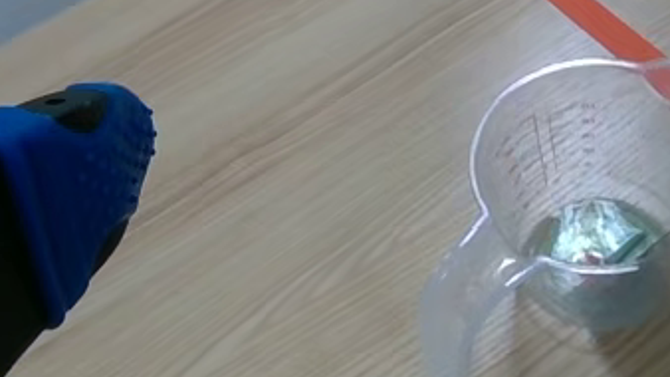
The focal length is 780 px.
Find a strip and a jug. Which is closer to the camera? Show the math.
Strip: at (601, 24), depth ≈ 44.4 cm
Jug: at (605, 167), depth ≈ 35.9 cm
Depths: 35.9 < 44.4
Closer: jug
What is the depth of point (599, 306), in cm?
30.5
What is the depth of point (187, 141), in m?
0.47
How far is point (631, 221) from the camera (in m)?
0.36
